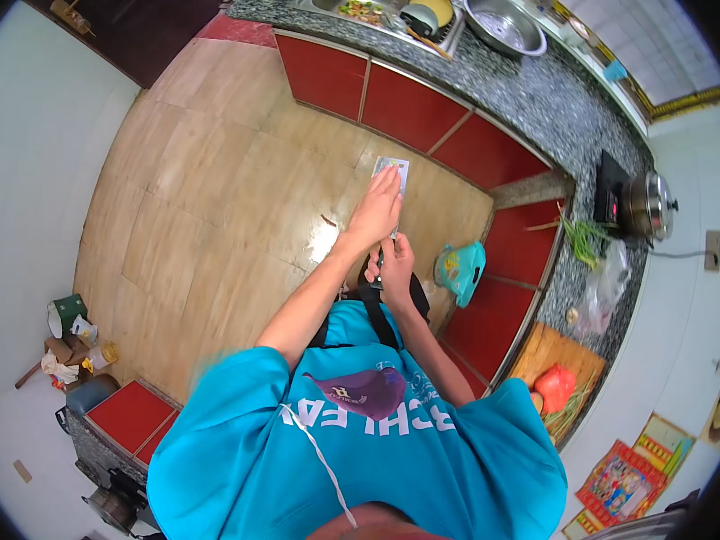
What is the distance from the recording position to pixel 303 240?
1.383 metres

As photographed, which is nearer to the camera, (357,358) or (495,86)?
(357,358)

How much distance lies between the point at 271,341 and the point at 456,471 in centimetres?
29.7

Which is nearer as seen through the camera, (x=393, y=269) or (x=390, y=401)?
(x=390, y=401)

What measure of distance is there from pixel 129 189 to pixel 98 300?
32.43 inches

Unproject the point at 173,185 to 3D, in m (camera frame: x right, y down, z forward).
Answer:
(-1.056, -0.478, 1.258)

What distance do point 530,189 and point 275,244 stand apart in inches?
50.65

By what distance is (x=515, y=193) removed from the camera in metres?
1.171

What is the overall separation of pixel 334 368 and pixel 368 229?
0.765 ft

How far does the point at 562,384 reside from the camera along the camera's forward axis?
25.09 inches

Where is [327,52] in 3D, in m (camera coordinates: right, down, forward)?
(-0.105, -0.769, 0.746)

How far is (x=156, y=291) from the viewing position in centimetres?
133.4

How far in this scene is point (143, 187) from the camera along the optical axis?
1.237m

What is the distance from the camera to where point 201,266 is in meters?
1.339

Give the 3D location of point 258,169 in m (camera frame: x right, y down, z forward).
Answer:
(-0.526, -0.523, 1.298)

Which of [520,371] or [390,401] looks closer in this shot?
[390,401]

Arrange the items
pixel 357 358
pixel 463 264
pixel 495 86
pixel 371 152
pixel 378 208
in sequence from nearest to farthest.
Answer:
1. pixel 357 358
2. pixel 378 208
3. pixel 495 86
4. pixel 463 264
5. pixel 371 152

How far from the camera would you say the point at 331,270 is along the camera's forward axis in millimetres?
434

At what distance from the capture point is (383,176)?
518mm

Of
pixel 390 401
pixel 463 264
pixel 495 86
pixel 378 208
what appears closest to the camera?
pixel 390 401

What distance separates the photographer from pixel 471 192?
137.5cm

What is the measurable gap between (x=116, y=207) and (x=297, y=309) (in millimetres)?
1761

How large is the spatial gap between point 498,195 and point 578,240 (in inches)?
27.44
